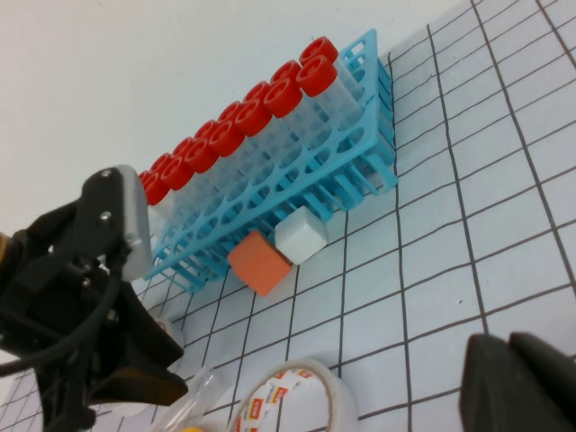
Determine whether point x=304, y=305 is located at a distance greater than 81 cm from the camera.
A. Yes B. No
B.
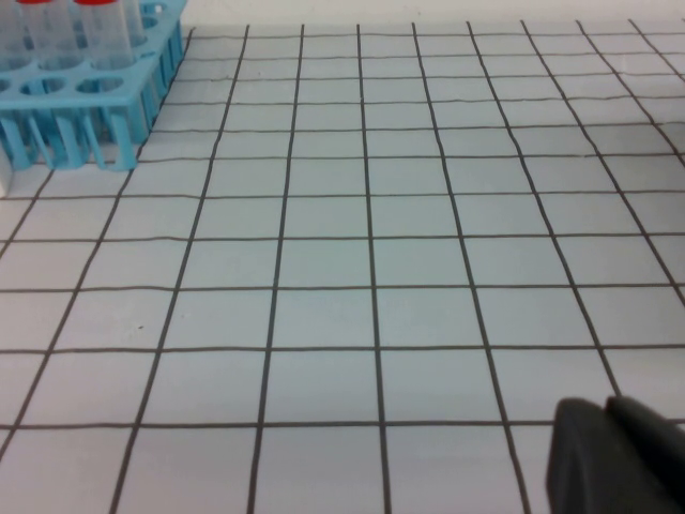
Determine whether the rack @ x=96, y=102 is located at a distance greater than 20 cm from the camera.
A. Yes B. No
A.
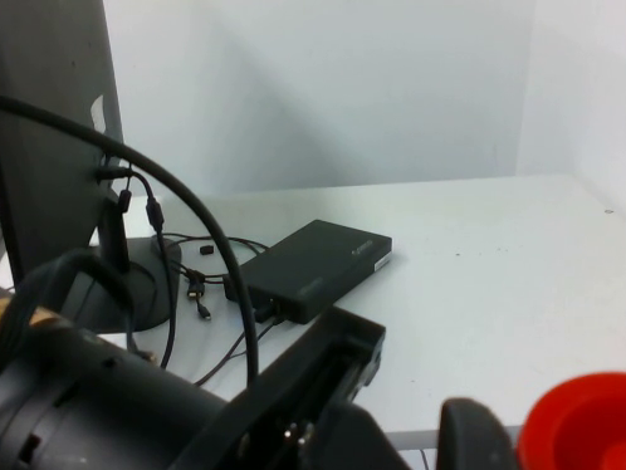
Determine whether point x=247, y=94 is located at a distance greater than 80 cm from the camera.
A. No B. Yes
B.
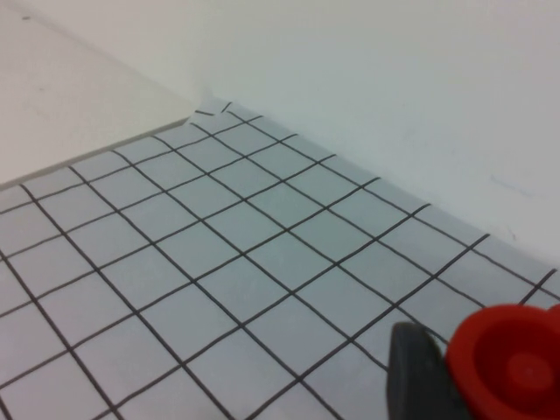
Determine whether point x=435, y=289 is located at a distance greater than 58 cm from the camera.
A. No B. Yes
A.
